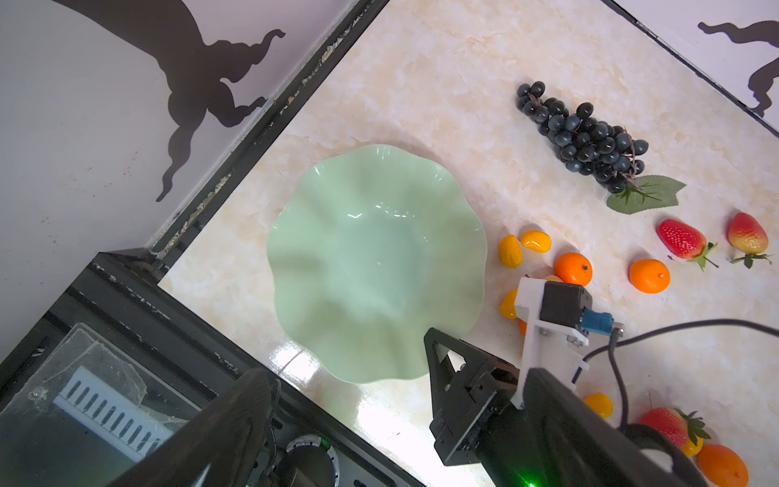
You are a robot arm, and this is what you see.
1. How far in the gripper's pointing direction does the fruit bowl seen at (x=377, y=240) lie beyond the fingertips (centimeters)?
23.8
2. Do I correct left or right to get aligned with the fruit bowl?
left
